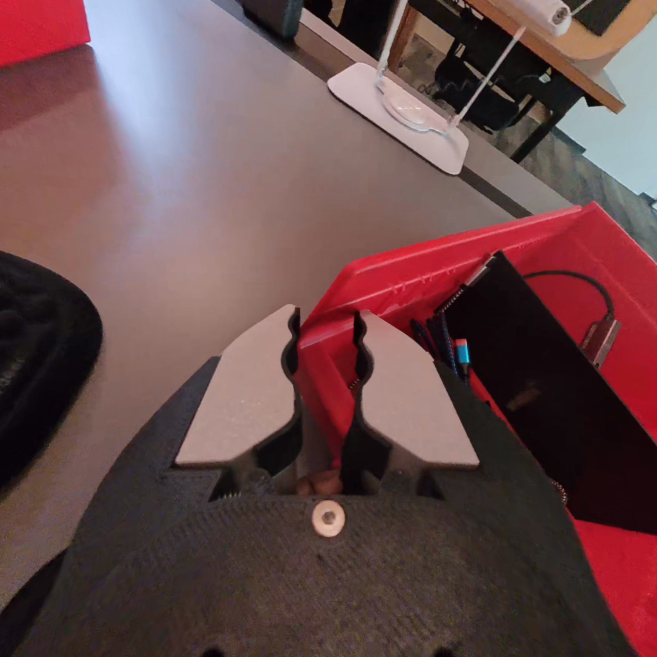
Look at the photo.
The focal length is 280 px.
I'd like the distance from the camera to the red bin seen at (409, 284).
15.3 cm
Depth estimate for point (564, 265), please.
26.7 cm
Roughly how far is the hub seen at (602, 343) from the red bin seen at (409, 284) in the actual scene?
15.7 cm
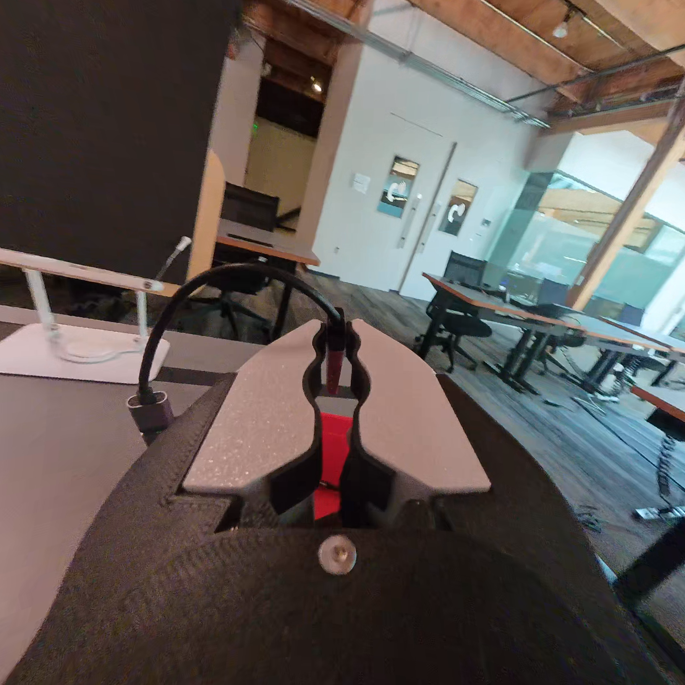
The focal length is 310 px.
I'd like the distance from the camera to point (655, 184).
343.6 cm
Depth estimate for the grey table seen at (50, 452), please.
34.8 cm
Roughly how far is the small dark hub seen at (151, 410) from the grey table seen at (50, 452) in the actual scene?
28.8 cm
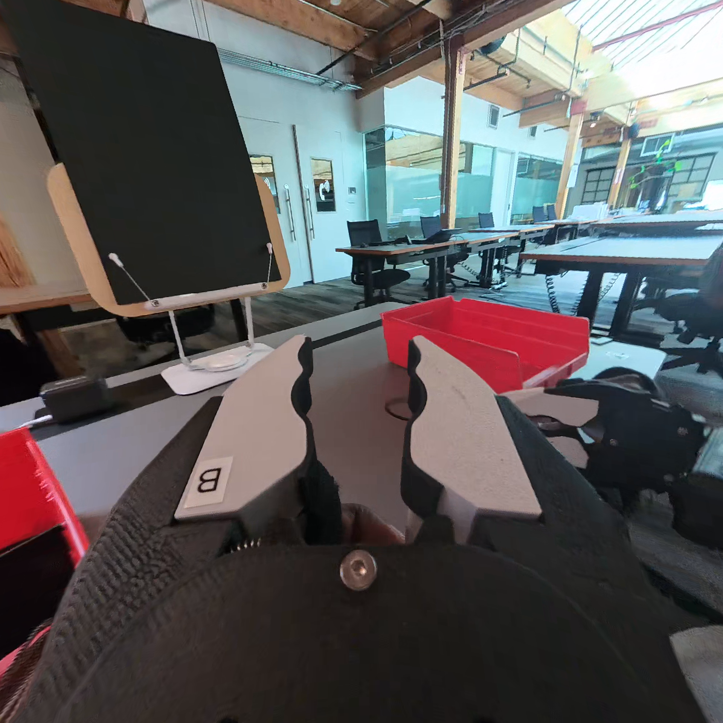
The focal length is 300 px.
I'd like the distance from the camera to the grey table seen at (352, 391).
52.8 cm
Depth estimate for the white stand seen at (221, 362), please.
64.5 cm
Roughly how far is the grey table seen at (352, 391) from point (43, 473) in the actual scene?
37.4 cm
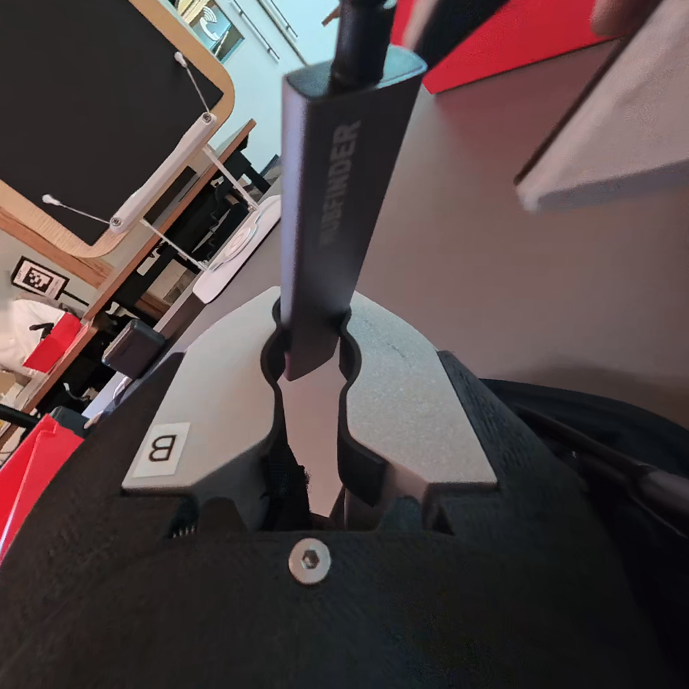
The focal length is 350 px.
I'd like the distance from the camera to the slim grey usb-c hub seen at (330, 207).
6.8 cm
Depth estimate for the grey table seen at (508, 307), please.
18.4 cm
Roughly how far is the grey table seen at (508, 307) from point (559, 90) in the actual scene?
19.4 cm
